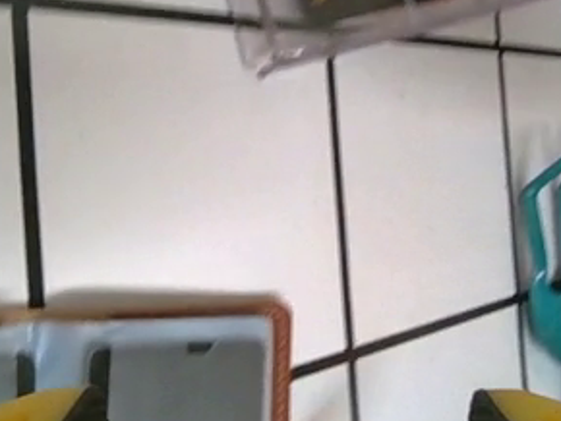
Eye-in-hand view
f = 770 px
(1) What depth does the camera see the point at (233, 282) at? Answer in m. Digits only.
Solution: 0.207
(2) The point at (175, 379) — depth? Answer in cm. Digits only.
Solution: 18.1
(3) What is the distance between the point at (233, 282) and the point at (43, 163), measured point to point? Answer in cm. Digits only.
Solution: 6.2
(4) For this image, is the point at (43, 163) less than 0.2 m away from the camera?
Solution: yes
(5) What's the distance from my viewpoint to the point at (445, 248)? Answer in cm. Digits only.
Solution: 27.4
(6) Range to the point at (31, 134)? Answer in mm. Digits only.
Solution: 168
